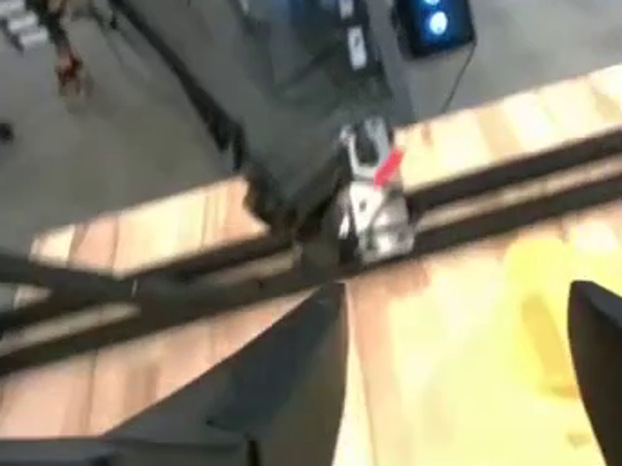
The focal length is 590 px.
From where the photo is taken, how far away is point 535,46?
2025mm

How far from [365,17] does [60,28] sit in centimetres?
91.6

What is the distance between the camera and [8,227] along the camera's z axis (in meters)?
2.261

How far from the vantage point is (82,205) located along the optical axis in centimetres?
220.5

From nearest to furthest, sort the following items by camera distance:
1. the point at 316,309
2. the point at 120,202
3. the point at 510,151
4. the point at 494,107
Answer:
the point at 316,309 → the point at 510,151 → the point at 494,107 → the point at 120,202

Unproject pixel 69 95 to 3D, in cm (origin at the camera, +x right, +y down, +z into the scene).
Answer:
(-103.7, -60.8, 277.3)

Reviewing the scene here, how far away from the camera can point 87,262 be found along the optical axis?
70.7 cm

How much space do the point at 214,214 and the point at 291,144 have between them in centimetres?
23.9

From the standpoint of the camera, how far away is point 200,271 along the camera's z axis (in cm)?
61.6

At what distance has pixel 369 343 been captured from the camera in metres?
0.515

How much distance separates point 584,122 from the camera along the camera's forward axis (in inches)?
22.95

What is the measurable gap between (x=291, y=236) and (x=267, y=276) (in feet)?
0.145

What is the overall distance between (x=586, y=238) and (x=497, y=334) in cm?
12.4

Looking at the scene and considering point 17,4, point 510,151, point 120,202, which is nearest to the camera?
point 510,151

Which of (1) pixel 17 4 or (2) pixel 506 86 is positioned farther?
(2) pixel 506 86

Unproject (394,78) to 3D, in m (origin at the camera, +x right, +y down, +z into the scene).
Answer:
(0.244, -0.446, 1.681)

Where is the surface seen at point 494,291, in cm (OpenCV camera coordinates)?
(16.1, 5.1, 50.2)

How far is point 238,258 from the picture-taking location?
608mm

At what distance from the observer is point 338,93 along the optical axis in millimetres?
1945

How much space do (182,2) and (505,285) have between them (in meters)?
0.349

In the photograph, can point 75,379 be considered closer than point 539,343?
No

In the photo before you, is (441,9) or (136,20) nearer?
(136,20)

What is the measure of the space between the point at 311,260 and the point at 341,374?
0.462 m
